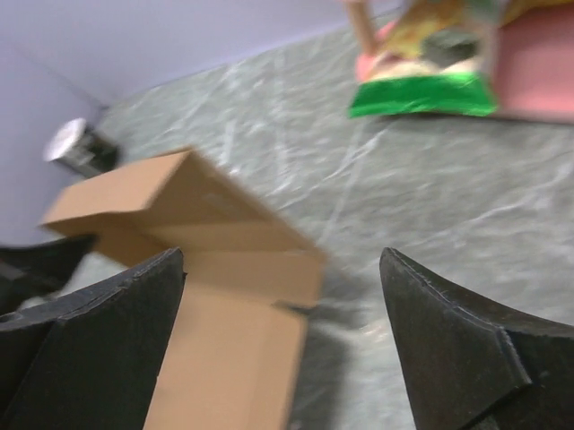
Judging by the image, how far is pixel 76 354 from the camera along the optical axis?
3.03 inches

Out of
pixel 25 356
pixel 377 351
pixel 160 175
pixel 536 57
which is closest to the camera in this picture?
pixel 25 356

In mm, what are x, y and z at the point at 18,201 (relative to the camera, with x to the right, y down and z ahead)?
(-608, -26, 770)

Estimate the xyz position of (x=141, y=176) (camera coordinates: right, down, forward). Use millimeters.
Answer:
(-118, -28, 272)

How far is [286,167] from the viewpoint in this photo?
21.25 inches

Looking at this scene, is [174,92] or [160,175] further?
[174,92]

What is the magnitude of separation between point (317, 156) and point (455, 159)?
190 millimetres

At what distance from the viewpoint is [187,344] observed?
46.6 cm

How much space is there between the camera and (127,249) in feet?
1.69

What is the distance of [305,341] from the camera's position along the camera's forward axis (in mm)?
409

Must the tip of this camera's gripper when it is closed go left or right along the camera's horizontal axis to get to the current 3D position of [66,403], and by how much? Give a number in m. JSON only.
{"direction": "left", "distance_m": 0.043}

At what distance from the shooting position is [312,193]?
49.7 centimetres

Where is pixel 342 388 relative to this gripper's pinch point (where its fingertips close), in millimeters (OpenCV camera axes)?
(56, 166, 220)

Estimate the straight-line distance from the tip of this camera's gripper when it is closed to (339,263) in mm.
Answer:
293

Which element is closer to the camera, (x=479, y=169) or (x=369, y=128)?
(x=479, y=169)

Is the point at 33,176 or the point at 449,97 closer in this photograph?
the point at 449,97

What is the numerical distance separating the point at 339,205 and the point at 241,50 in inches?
18.18

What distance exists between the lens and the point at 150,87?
0.86 m

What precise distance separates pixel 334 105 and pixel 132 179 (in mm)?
359

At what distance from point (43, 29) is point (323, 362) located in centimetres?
88.5

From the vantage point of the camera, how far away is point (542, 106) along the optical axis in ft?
1.23

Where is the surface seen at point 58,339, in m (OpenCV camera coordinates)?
(-0.048, 0.026, 0.071)

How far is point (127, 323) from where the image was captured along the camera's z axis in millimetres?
99

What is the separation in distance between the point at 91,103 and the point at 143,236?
0.63m

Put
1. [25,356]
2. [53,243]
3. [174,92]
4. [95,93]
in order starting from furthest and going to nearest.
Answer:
[95,93]
[174,92]
[53,243]
[25,356]

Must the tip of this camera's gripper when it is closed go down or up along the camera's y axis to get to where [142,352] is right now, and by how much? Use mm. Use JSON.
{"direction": "down", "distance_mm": 25}

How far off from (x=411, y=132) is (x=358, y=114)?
74 millimetres
